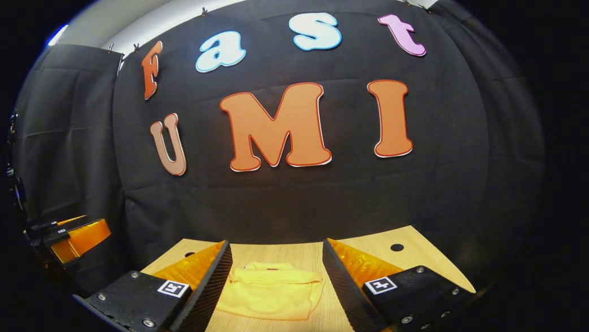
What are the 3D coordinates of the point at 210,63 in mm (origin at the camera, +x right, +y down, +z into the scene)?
(-333, -483, 583)

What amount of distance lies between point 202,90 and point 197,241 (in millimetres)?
810

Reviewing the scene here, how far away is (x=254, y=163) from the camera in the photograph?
64.5 centimetres

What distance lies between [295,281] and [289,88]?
707mm

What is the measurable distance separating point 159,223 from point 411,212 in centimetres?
128.0

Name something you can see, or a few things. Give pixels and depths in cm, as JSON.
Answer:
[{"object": "shirt", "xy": [271, 292], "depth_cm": 41.4}]

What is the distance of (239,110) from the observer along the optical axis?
0.60 meters

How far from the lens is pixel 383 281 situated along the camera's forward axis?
0.242 feet

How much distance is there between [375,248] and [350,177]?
1.109 ft

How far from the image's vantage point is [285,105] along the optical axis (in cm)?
58.5

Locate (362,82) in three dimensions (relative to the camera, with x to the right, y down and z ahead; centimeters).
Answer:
(24.9, -33.0, 55.1)

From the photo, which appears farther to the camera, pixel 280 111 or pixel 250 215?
pixel 250 215

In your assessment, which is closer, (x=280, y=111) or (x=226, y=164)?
(x=280, y=111)

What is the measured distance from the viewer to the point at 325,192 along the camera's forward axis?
66.0cm

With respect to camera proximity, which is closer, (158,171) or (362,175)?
(362,175)

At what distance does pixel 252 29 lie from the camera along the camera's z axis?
537 millimetres

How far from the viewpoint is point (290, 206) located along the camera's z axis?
26.95 inches

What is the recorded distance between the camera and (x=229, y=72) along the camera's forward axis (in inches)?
22.91
